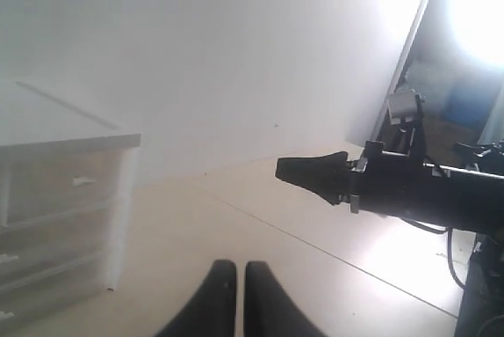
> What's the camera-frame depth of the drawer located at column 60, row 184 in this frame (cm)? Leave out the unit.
46.4
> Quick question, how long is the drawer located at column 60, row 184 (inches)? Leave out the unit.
4.8
